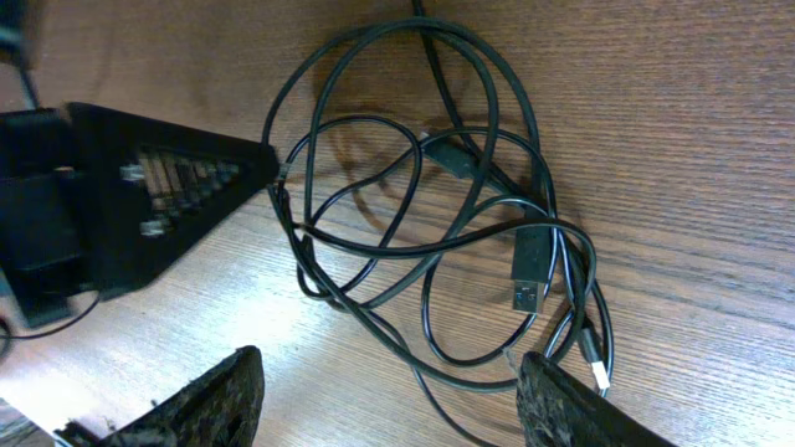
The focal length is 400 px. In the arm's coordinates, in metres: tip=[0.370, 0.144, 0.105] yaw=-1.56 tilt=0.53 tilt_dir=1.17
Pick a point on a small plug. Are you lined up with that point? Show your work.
Small plug: at (589, 339)
Where the gripper would land: (508, 249)
Offset right in the image ≈ 0.040 m
Offset up in the image ≈ -0.033 m
Image right, in the arm's axes = (cos(yaw), sin(yaw)) = (cos(-1.56), sin(-1.56)) = (0.011, -1.000)
Image up, in the arm's axes = (-sin(yaw), cos(yaw)) = (1.000, 0.011)
Move = offset right · image right + offset up · image up = 0.040 · (0.011, -1.000) + (-0.033) · (1.000, 0.011) = (-0.033, -0.040) m
Target = tip + move = (0.370, 0.144) + (-0.033, -0.040) = (0.337, 0.104) m
Length of the move = √((-0.033)² + (-0.040)²) = 0.052 m
Lined up (within 0.02 m)? 0.052 ≥ 0.02, so no
